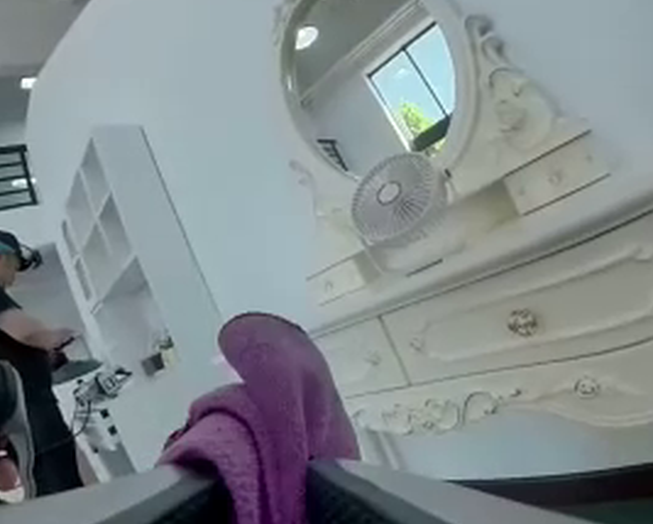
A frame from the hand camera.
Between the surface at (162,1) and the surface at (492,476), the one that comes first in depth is the surface at (492,476).
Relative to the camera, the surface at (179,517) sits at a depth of 7.2cm.
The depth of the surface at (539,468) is 86.5cm.
